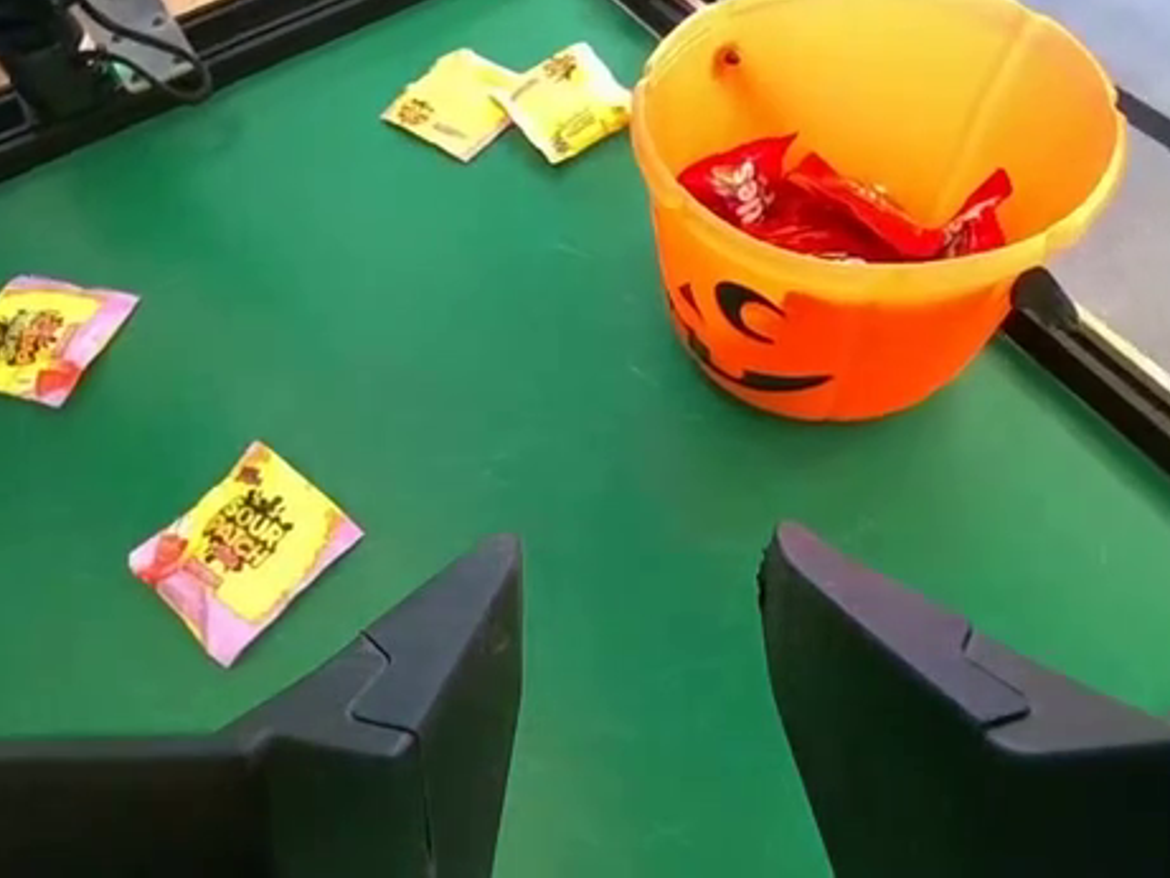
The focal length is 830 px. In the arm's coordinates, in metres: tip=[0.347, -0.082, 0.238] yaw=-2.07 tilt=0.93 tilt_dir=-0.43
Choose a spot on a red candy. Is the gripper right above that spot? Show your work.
Red candy: at (838, 206)
Where the gripper would land: (662, 813)
Offset right in the picture ≈ 0.097 m
Offset up in the picture ≈ 0.248 m
Picture right, in the arm's axes = (cos(yaw), sin(yaw)) = (cos(-2.07), sin(-2.07)) = (-0.479, -0.878)
Picture up, in the arm's axes = (-sin(yaw), cos(yaw)) = (0.878, -0.479)
Move = offset right × picture right + offset up × picture up = 0.097 × (-0.479, -0.878) + 0.248 × (0.878, -0.479) = (0.171, -0.204) m
Goal = tip + move = (0.347, -0.082) + (0.171, -0.204) = (0.518, -0.286) m
Length of the move = √(0.171² + (-0.204)²) = 0.266 m
Lined up (within 0.02 m)? 0.266 ≥ 0.02, so no
